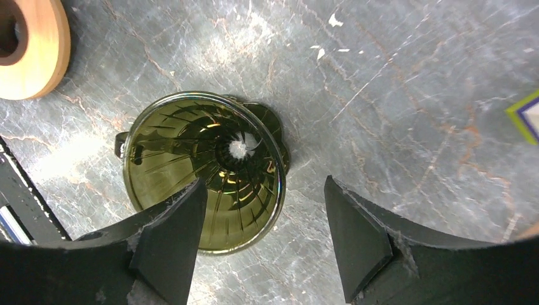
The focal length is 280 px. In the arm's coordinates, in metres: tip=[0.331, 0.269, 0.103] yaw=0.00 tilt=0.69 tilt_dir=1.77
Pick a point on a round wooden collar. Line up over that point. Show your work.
Round wooden collar: pixel (36, 47)
Where the gripper would land: (283, 150)
Error right in the picture ≈ -0.210 m
Error up in the picture ≈ 0.085 m
Picture right, in the arm's axes = (cos(yaw), sin(yaw)) = (cos(0.00), sin(0.00)) = (1.000, 0.000)
Picture up, in the arm's axes = (-sin(yaw), cos(yaw)) = (0.000, 1.000)
Move = error right * picture right + error up * picture up = -0.210 * (1.000, 0.000) + 0.085 * (0.000, 1.000) = (-0.210, 0.085) m
Goal = tip + move = (0.331, 0.269) + (-0.210, 0.085) = (0.121, 0.354) m
Length of the move = sqrt((-0.210)^2 + 0.085^2) = 0.227 m
Lined up to begin with (within 0.02 m)? 0.227 >= 0.02, so no
